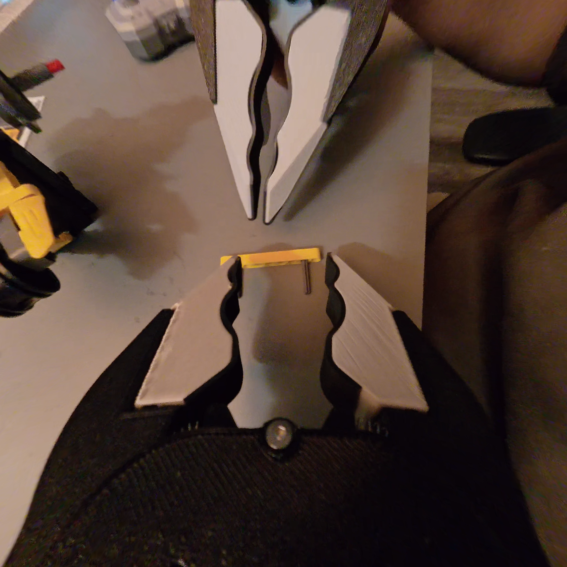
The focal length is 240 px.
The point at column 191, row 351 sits 3 inches from the camera.
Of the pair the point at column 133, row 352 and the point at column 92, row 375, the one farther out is the point at column 92, row 375.
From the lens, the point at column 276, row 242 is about 7 inches away.
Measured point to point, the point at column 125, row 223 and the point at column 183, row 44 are 9 inches apart.
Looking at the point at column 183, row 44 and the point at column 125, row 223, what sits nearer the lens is the point at column 125, row 223.
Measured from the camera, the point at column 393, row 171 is 7 inches away.
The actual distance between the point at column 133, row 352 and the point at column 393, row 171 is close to 8 inches.
